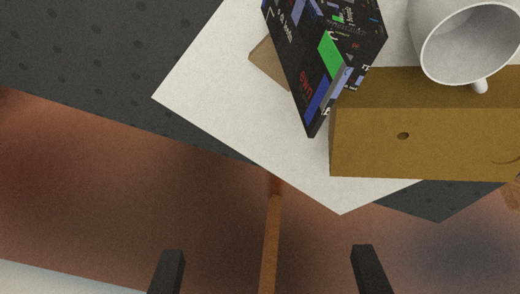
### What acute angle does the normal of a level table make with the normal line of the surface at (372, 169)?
0 degrees

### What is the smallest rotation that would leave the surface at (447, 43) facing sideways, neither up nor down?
4 degrees

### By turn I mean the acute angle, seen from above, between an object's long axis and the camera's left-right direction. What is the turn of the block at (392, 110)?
5 degrees

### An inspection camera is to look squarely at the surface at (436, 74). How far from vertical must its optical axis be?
89 degrees

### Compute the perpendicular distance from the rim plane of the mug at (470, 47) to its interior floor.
3.2 inches

